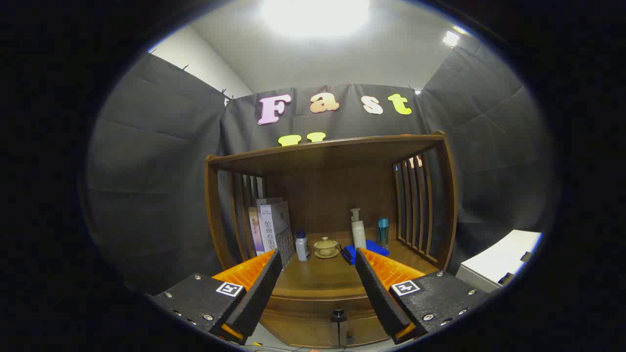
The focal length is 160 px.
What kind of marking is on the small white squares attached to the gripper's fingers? Black-and-white square marker patterns
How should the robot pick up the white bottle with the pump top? Grip it around the body and keep it upright, without pressing on the pump.
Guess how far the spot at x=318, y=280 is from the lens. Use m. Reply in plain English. The spot at x=318, y=280 lies at roughly 0.352 metres from the camera.
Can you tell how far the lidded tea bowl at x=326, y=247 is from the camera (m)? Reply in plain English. The lidded tea bowl at x=326, y=247 lies at roughly 0.484 metres from the camera.
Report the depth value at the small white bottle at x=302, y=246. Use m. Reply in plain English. The camera's distance to the small white bottle at x=302, y=246 comes out to 0.477 metres.
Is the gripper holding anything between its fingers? No, it looks empty
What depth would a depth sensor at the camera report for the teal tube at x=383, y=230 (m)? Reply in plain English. Measured from the camera, the teal tube at x=383, y=230 is 0.499 metres away.
